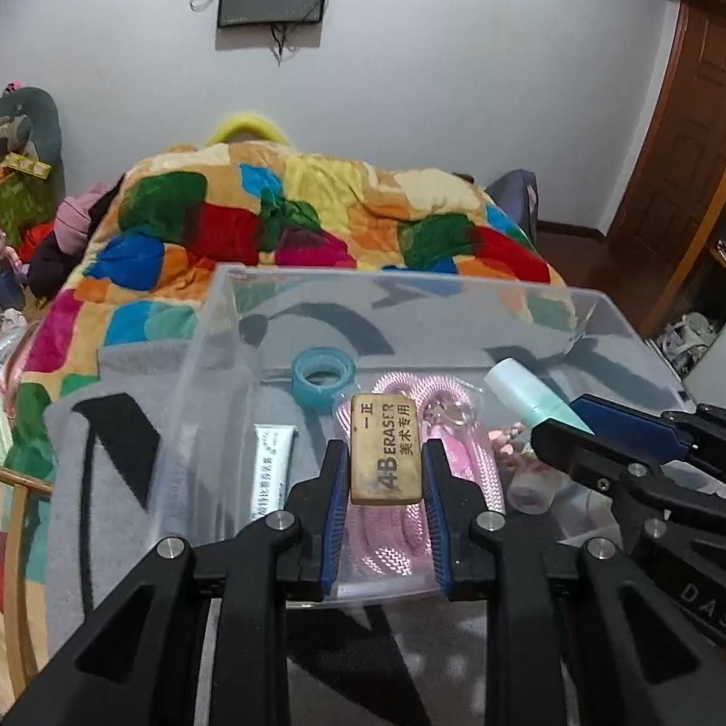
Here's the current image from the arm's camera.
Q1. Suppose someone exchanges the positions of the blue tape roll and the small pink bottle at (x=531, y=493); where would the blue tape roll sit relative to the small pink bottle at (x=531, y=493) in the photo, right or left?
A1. right

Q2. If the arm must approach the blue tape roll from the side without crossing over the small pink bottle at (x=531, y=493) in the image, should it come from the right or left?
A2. left

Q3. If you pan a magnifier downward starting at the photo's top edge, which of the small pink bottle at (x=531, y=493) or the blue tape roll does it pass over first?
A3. the blue tape roll

